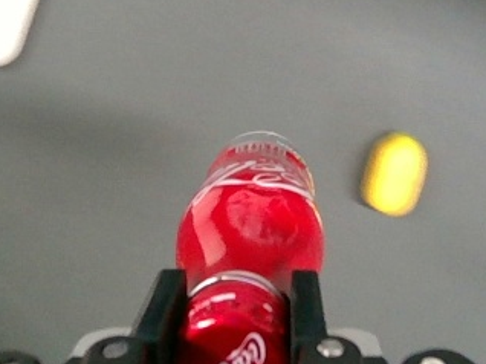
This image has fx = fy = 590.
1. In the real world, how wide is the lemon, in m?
Approximately 0.062 m
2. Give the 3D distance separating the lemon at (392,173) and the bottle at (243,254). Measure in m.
Approximately 0.463 m
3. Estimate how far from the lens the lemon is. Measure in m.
Approximately 0.601 m
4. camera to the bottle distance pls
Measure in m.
Approximately 0.159 m
